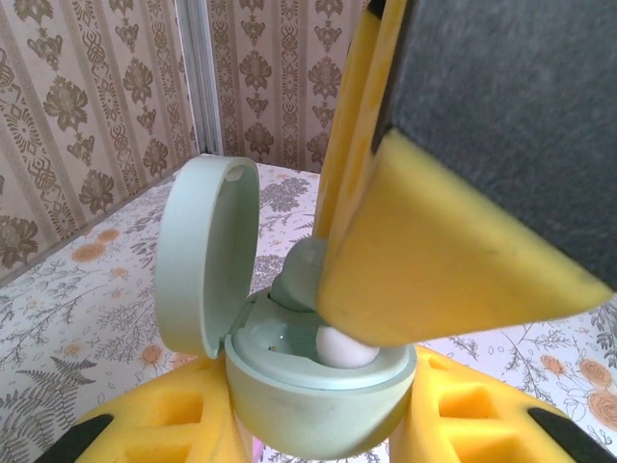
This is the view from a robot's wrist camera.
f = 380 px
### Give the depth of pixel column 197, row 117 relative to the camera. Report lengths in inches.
The depth is 30.6 inches.

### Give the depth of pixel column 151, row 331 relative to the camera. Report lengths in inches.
The depth is 15.6 inches.

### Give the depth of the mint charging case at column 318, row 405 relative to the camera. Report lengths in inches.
The depth is 2.4 inches.

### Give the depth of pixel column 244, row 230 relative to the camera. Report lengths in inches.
The depth is 4.2 inches.

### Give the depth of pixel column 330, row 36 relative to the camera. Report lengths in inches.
The depth is 24.9 inches.

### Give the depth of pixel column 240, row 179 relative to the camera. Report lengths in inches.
The depth is 3.7 inches.

